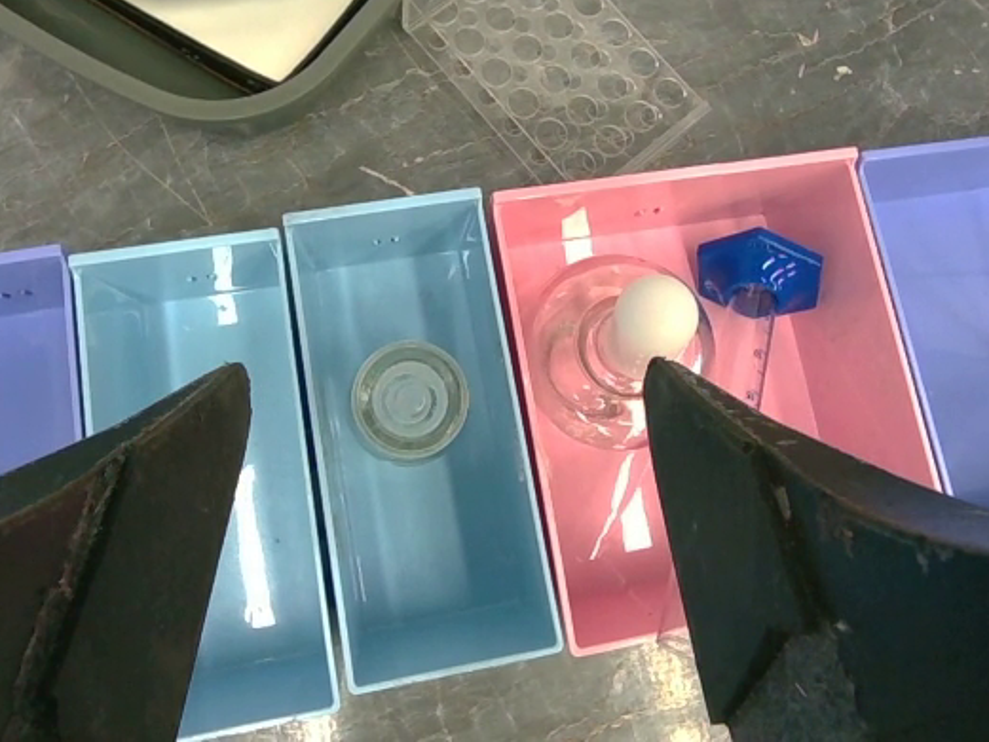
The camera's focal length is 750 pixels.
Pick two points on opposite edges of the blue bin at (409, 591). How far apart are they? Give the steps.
Physical size ≈ 16.5 cm
Opposite edges: (373, 203), (457, 672)
Size in pixels = sqrt((457 - 373)^2 + (672 - 203)^2) = 476 px
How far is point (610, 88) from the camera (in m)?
0.34
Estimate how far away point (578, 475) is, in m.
0.33
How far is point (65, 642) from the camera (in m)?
0.08
